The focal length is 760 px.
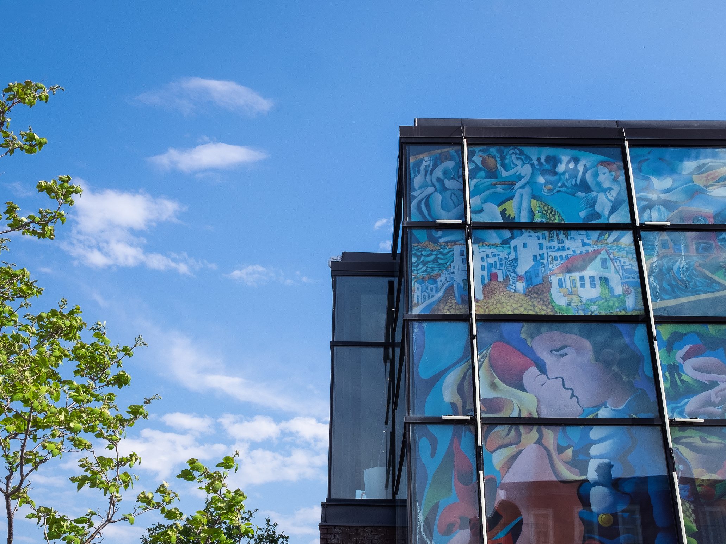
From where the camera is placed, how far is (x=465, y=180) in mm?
13239

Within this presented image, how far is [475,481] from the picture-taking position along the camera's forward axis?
1114 centimetres

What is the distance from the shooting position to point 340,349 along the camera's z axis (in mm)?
17349

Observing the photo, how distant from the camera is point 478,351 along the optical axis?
12006mm

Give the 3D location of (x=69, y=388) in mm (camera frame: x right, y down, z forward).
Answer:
(-3898, 1544, 10053)

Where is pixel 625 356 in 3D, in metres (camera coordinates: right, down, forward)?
(4.15, 1.34, 11.93)

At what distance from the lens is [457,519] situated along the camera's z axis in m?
10.9

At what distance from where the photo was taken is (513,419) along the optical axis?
11505 mm

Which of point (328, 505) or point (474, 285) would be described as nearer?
point (474, 285)

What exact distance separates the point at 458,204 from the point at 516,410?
3.72 m

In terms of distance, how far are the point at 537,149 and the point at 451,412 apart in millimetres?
5062

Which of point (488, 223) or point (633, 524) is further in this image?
point (488, 223)

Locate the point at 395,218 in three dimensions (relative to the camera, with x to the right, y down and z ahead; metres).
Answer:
(0.67, -1.11, 15.58)

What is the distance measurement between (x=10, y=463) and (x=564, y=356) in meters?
8.29

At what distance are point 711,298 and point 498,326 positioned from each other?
11.7 ft

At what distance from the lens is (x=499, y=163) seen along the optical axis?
13442 mm

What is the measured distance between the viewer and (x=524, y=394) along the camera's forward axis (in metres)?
11.7

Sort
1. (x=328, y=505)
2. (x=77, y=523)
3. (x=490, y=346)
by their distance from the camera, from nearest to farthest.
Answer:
(x=77, y=523)
(x=490, y=346)
(x=328, y=505)

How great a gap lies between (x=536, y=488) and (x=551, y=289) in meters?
3.26

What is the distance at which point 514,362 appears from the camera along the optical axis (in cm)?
1194

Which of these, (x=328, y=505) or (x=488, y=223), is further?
(x=328, y=505)

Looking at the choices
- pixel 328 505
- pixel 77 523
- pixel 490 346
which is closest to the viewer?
pixel 77 523

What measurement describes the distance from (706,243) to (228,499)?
8.86 m
